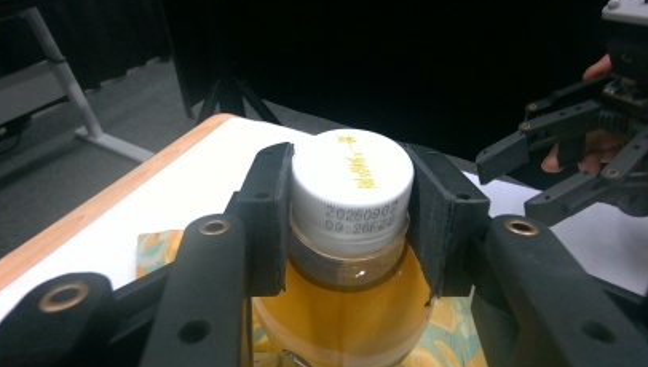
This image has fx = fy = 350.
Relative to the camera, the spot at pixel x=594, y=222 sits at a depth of 343 mm.
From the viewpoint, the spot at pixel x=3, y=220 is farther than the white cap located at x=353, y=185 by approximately 1175 mm.
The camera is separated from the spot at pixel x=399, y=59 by 1081 mm.
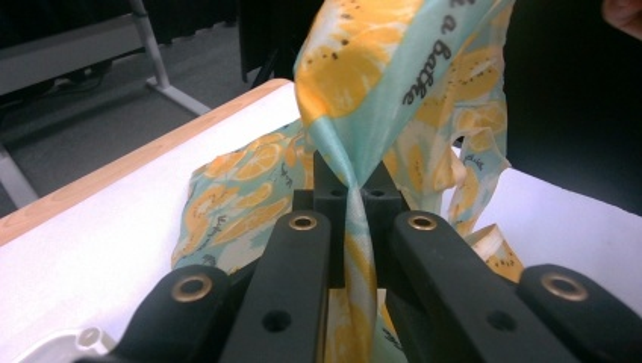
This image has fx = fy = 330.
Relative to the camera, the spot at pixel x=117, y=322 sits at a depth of 264 mm.
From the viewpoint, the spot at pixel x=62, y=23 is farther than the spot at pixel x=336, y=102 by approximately 1552 mm.
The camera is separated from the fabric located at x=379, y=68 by 90 mm.
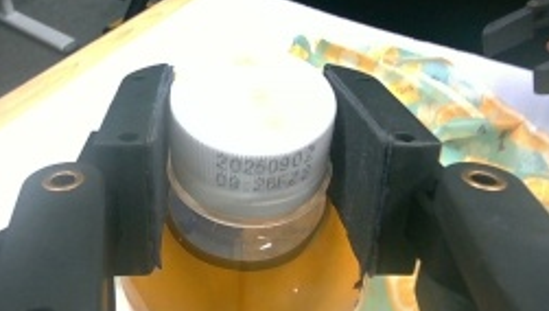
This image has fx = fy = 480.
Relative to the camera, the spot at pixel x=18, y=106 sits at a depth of 440 mm.
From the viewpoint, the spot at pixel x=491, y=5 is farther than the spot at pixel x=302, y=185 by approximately 1067 mm.
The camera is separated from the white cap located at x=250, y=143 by 88 mm.
